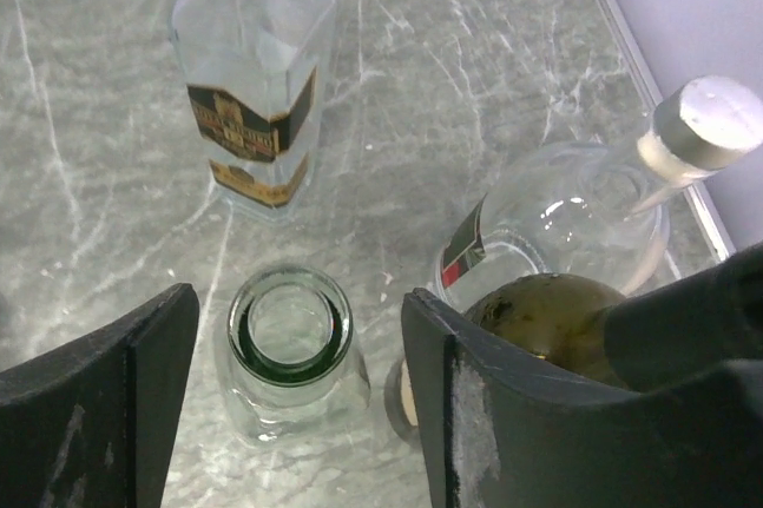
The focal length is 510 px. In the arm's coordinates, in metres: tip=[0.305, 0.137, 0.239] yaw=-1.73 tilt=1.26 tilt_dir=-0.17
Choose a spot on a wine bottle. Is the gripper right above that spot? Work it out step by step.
Wine bottle: pixel (638, 342)
Where the gripper would land: (298, 386)
Gap right in the picture ~ 0.092 m
Gap up in the picture ~ -0.014 m (measured parallel to the ground, though from here the point appears above the landing spot)
Picture right, in the arm's axes = (cos(yaw), sin(yaw)) = (cos(-1.73), sin(-1.73)) = (-0.159, -0.987)
Picture up, in the arm's axes = (-sin(yaw), cos(yaw)) = (0.987, -0.159)
Move = gap right * picture right + gap up * picture up = 0.092 * (-0.159, -0.987) + (-0.014) * (0.987, -0.159) = (-0.028, -0.089) m
Goal = tip + move = (0.305, 0.137) + (-0.028, -0.089) = (0.277, 0.048) m
Length of the move = sqrt((-0.028)**2 + (-0.089)**2) = 0.093 m
Lined up (within 0.02 m)? 0.093 >= 0.02, so no
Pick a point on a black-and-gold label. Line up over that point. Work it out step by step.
Black-and-gold label: pixel (252, 136)
Where the gripper would land: (298, 386)
Gap right in the picture ~ -0.027 m
Gap up in the picture ~ 0.118 m
Picture right, in the arm's axes = (cos(yaw), sin(yaw)) = (cos(-1.73), sin(-1.73)) = (-0.159, -0.987)
Picture up, in the arm's axes = (-sin(yaw), cos(yaw)) = (0.987, -0.159)
Move = gap right * picture right + gap up * picture up = -0.027 * (-0.159, -0.987) + 0.118 * (0.987, -0.159) = (0.121, 0.008) m
Goal = tip + move = (0.305, 0.137) + (0.121, 0.008) = (0.426, 0.145) m
Length of the move = sqrt(0.121**2 + 0.008**2) = 0.121 m
Lined up before moving (within 0.02 m)? 0.121 >= 0.02, so no
